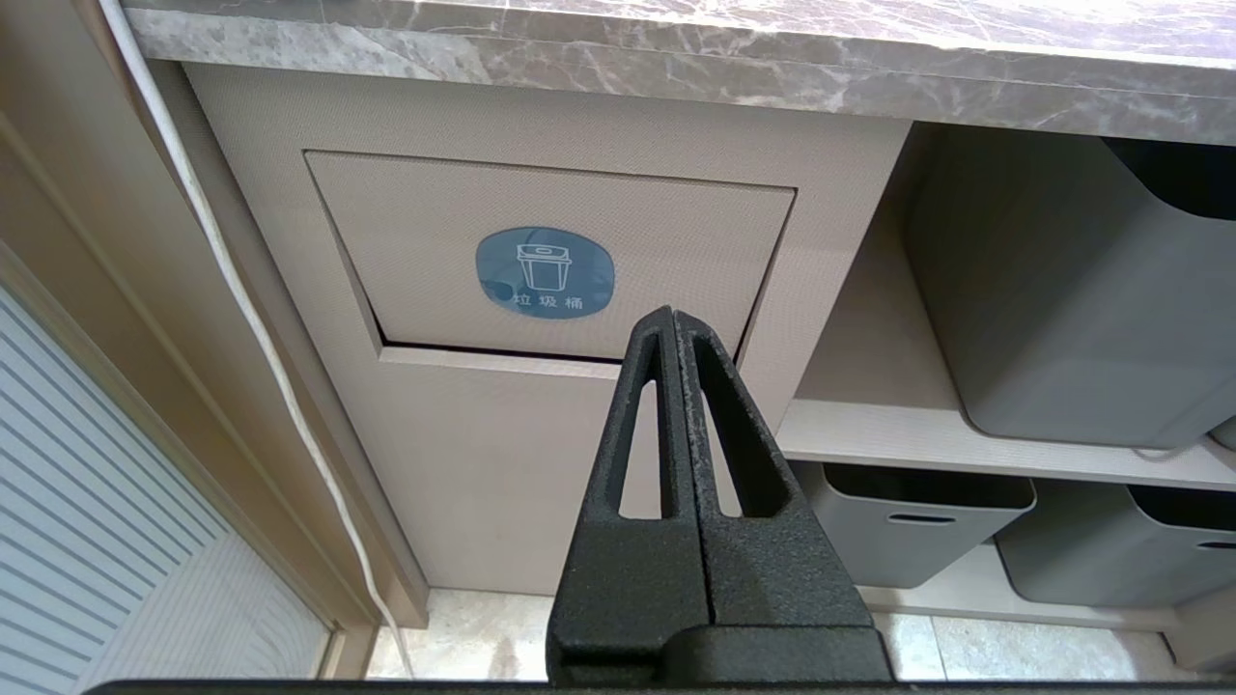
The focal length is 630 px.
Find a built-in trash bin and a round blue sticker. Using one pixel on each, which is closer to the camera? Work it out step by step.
Built-in trash bin: at (908, 519), depth ≈ 73.7 cm
Round blue sticker: at (543, 266), depth ≈ 44.5 cm
Depths: 44.5 < 73.7
Closer: round blue sticker
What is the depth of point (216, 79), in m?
0.336
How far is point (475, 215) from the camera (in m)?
0.406
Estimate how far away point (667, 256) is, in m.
0.430
